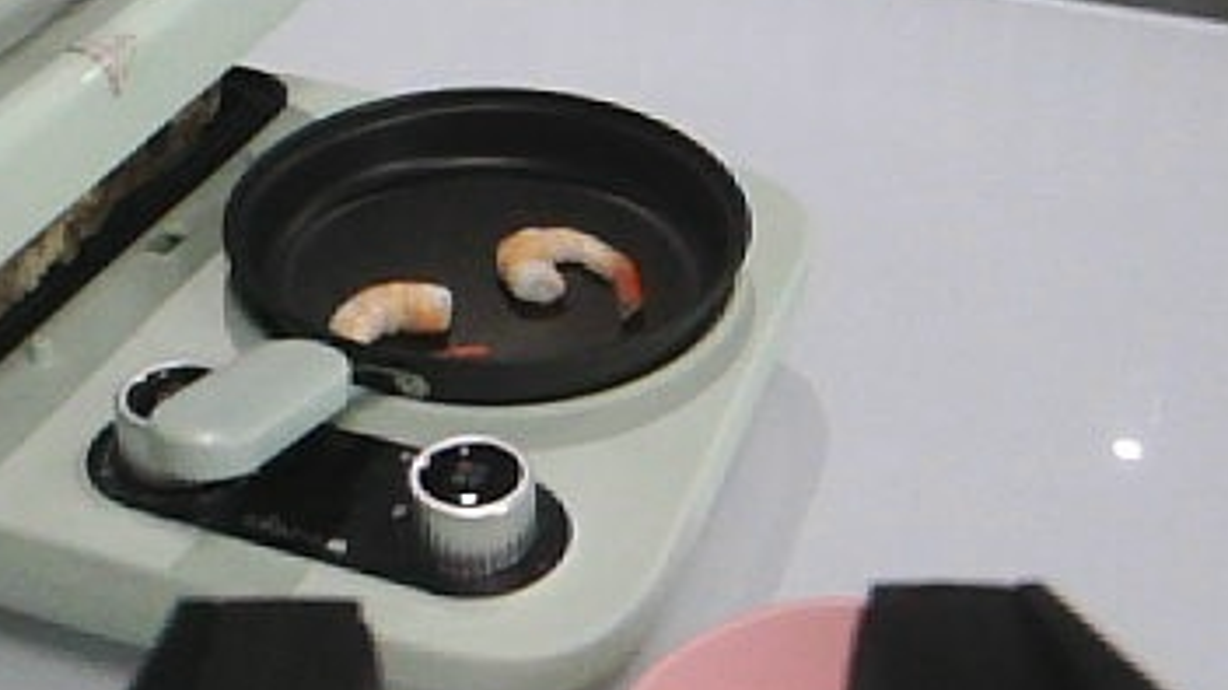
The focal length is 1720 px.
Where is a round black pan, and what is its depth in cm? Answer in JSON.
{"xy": [393, 190], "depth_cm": 58.5}
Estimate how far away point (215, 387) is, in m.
0.42
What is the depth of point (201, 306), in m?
0.52
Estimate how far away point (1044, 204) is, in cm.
70.5
